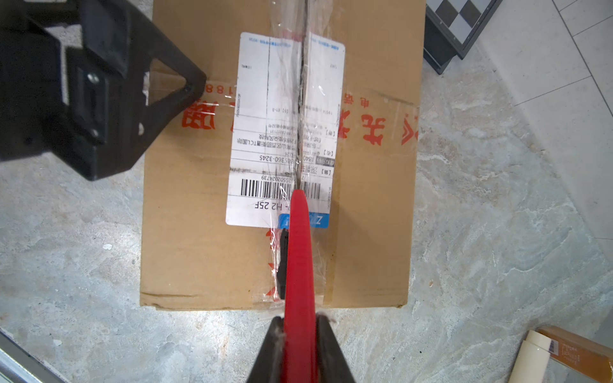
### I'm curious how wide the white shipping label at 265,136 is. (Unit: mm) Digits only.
76

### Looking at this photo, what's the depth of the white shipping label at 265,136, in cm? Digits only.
15.5

